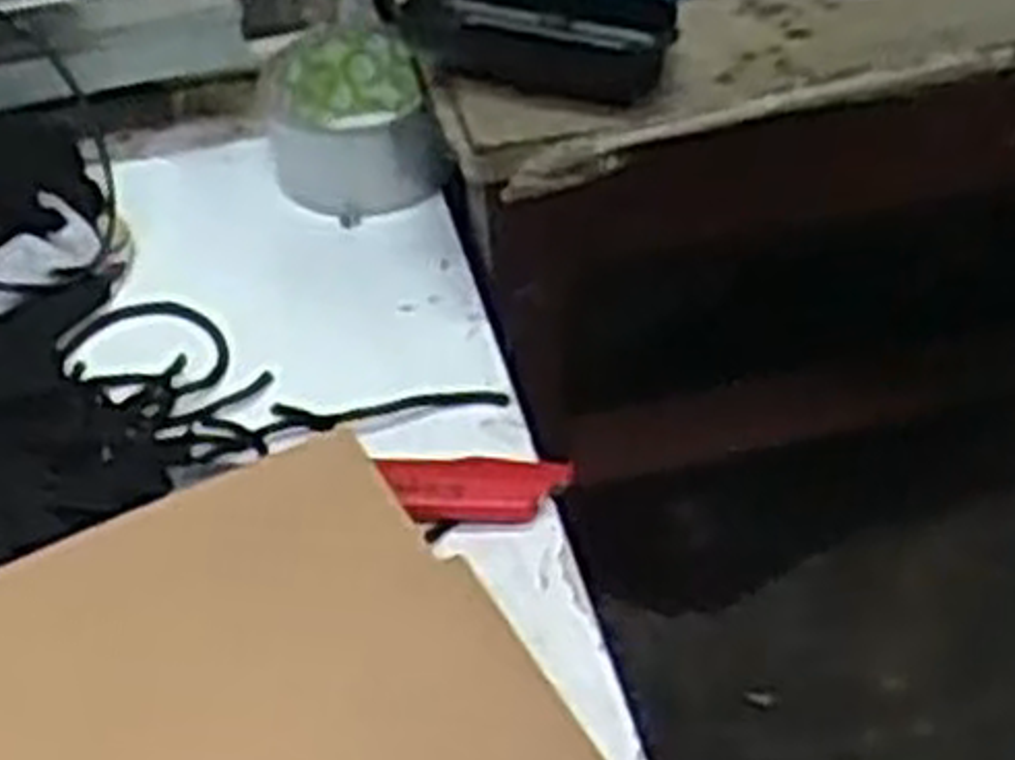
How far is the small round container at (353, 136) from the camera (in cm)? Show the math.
Edges: (353, 27), (353, 225)
Actual span: about 9.6 cm
Span in pixels = 225 - 27 = 198 px
Focal length: about 1600 px
Depth = focal length * actual span / span in pixels = 1600 * 9.6 / 198 = 77.6 cm
